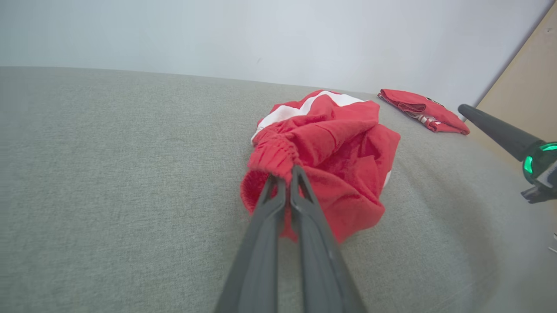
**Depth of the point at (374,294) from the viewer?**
0.177m.

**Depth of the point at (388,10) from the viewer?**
0.652m.

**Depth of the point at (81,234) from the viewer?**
0.148m.

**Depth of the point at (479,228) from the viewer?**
0.270m.

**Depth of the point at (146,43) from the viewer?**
0.503m.

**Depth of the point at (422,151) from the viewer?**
0.367m.

